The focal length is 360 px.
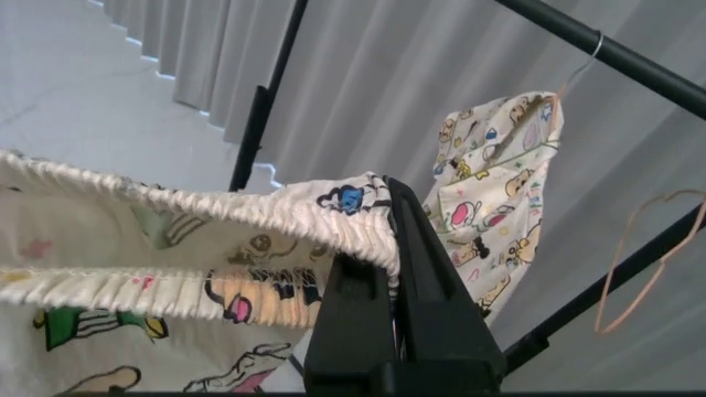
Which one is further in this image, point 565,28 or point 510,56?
point 510,56

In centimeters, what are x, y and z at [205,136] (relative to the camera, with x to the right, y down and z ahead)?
(-71.2, -30.8, 179.8)

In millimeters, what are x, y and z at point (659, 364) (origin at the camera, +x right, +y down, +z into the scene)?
(841, 452, 952)

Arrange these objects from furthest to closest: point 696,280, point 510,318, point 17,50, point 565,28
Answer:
1. point 17,50
2. point 510,318
3. point 696,280
4. point 565,28

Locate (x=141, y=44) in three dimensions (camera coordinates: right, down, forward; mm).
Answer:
(-1233, -916, 2136)

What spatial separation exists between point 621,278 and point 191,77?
78.27 inches

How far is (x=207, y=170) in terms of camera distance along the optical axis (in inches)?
64.16

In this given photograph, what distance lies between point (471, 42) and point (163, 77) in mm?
1732

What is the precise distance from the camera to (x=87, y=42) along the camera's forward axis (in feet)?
6.443

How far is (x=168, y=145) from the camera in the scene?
1.640 meters

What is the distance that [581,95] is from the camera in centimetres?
89.4

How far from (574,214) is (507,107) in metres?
0.608

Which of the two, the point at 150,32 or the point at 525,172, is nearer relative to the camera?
the point at 525,172

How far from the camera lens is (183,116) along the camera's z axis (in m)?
1.847

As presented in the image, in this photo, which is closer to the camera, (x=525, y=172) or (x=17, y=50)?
(x=525, y=172)

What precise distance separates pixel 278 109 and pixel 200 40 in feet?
1.991

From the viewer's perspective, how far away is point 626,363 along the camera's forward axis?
3.285ft

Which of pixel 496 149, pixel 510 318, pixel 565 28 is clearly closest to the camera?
pixel 565 28

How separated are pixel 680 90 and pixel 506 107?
0.657ft

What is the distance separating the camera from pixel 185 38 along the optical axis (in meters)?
1.814

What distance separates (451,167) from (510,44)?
21.60 inches

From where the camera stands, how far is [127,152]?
1504 mm

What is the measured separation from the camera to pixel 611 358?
40.15 inches
